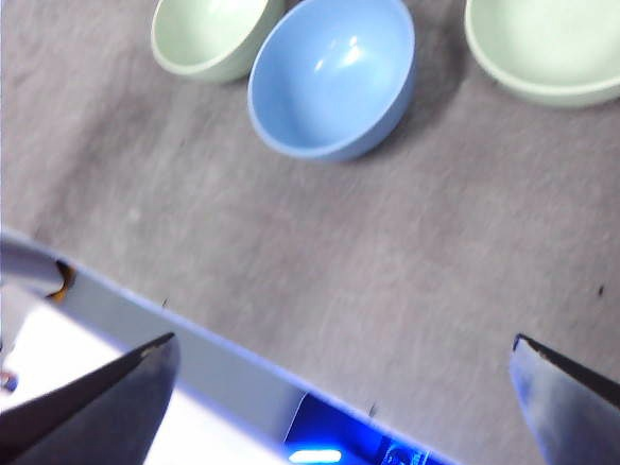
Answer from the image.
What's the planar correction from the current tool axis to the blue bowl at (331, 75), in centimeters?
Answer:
Shift 1.4 cm to the left and 6.5 cm up.
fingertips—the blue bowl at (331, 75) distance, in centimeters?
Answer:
34.3 cm away.
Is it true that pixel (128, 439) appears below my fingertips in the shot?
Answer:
Yes.
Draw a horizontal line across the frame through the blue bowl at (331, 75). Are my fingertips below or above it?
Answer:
In the frame, the fingertips are below the blue bowl at (331, 75).
